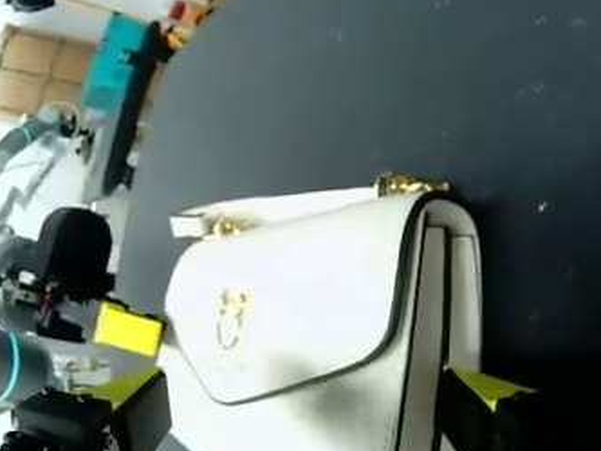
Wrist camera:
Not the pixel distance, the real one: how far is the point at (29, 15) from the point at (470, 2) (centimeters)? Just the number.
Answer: 356.0
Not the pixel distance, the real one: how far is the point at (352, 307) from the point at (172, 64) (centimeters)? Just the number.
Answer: 69.9
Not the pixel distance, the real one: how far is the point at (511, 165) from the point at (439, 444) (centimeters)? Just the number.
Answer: 10.6
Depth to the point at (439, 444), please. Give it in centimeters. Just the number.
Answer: 10.2
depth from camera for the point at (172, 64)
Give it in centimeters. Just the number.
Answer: 66.5
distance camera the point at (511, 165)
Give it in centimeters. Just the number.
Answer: 13.3
